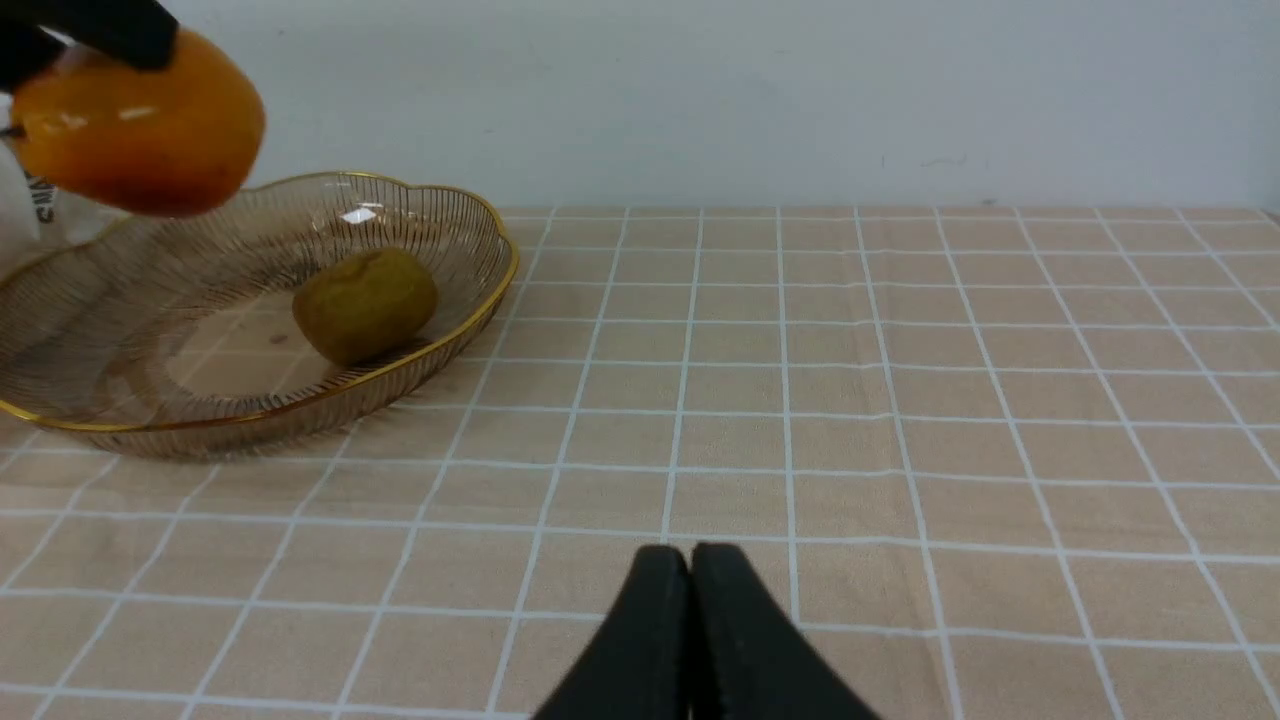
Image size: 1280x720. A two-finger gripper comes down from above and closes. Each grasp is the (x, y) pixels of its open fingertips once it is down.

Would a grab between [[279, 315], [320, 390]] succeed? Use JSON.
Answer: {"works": false, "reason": "slips"}

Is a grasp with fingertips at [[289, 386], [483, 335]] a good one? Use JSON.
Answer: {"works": false, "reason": "misses"}

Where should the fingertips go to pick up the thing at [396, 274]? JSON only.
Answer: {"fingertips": [[278, 348], [461, 302]]}

